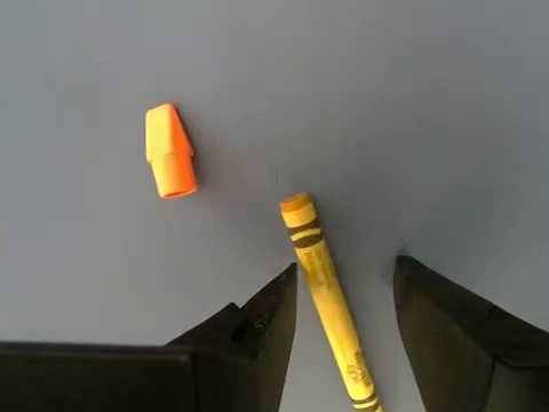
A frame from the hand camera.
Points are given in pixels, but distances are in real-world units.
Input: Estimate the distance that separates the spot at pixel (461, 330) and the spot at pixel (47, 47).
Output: Roughly 0.124 m.
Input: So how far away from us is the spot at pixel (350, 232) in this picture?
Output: Roughly 0.101 m.
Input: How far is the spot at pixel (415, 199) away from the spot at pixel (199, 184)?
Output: Roughly 0.060 m.
